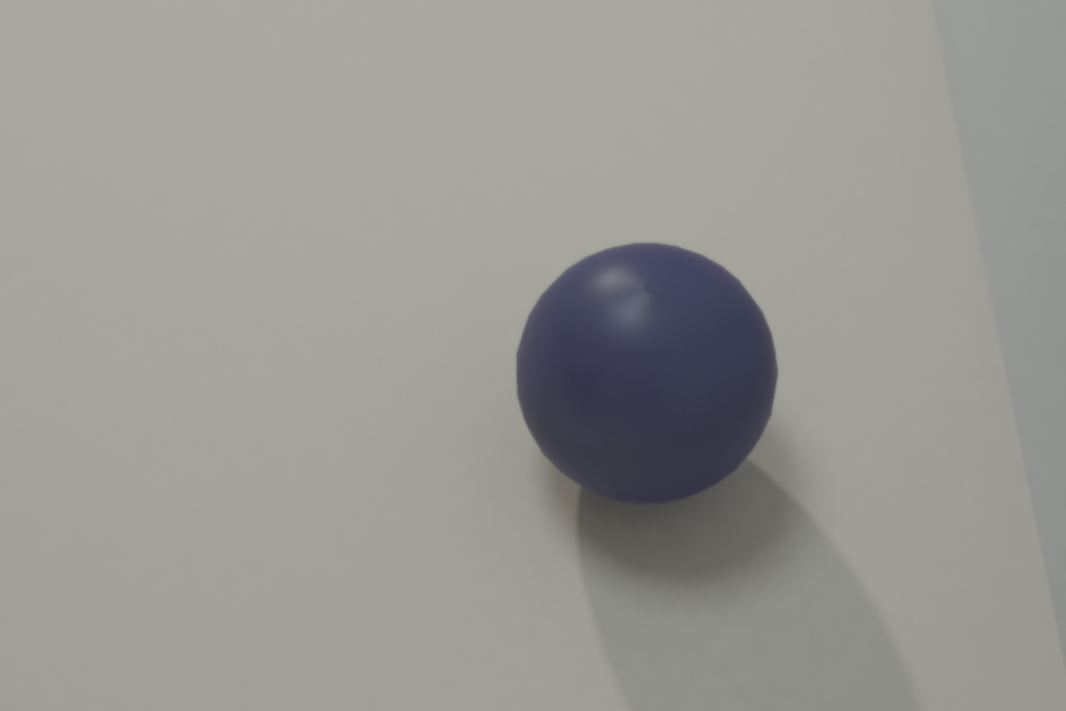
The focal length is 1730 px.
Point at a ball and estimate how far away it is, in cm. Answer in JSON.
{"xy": [646, 373], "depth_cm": 29.2}
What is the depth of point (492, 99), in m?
0.40
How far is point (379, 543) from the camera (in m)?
0.32
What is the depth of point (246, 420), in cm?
34.0
